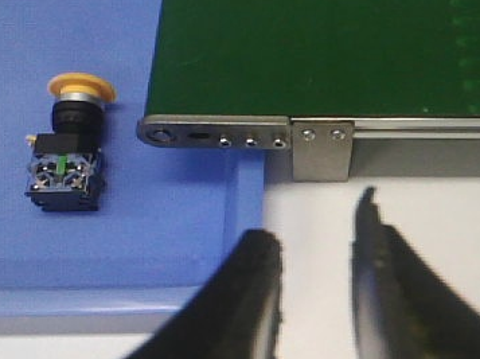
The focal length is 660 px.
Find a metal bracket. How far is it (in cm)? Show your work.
Position in the image: (320, 140)
Endpoints: (292, 150), (351, 150)
Span in pixels = 351 - 292 = 59 px
Actual span ≈ 3.3 cm
Distance = focal length × actual span / span in pixels = 660 × 3.3 / 59 = 36.9 cm
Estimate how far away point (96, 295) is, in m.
0.331
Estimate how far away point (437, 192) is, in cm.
39.8
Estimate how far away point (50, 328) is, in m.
0.347
